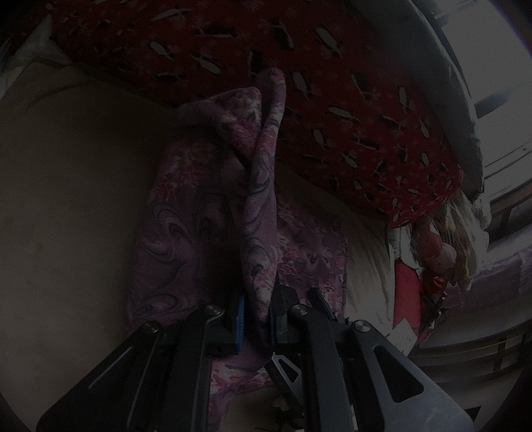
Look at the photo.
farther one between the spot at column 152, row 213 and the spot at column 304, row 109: the spot at column 304, row 109
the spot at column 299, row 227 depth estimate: 309 mm
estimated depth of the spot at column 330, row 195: 409 mm
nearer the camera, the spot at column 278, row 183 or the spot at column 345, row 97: the spot at column 345, row 97
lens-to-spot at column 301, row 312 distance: 78 mm
